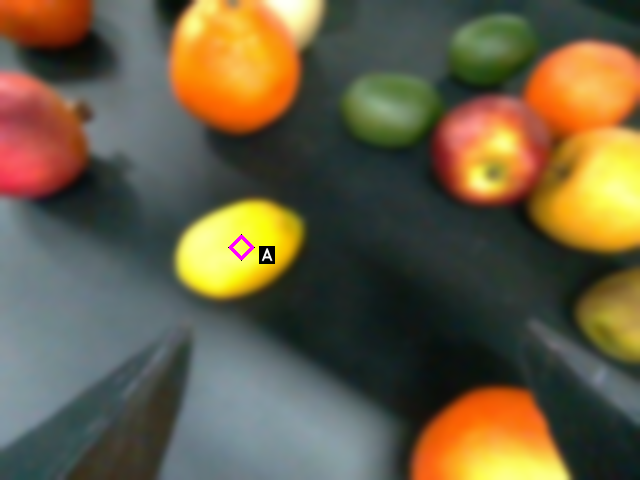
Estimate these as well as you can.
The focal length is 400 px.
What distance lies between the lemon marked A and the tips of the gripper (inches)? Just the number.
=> 5.8
